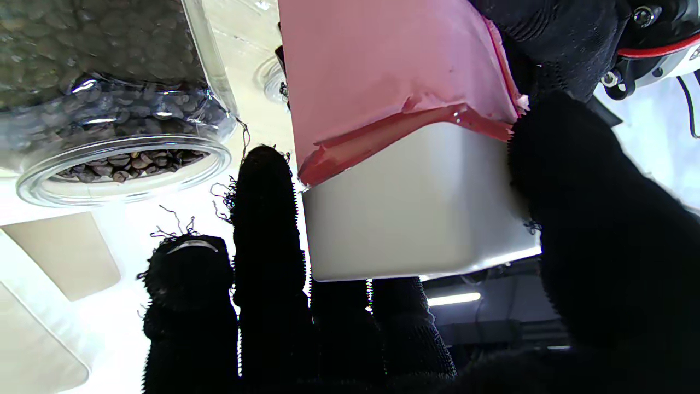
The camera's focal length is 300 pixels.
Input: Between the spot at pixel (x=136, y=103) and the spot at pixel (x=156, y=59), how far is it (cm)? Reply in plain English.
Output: Looks like 2.1 cm.
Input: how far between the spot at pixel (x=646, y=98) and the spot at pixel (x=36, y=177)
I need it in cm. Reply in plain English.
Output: approx 296.4 cm
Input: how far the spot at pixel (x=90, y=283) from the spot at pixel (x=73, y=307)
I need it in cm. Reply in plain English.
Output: They're about 3.4 cm apart.
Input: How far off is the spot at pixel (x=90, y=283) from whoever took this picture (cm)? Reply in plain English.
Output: Looks like 39.4 cm.
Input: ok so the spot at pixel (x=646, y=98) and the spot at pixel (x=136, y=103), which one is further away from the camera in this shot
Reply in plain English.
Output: The spot at pixel (x=646, y=98).
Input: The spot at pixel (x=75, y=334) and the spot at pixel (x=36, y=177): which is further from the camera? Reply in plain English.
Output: The spot at pixel (x=75, y=334) sits farther back.
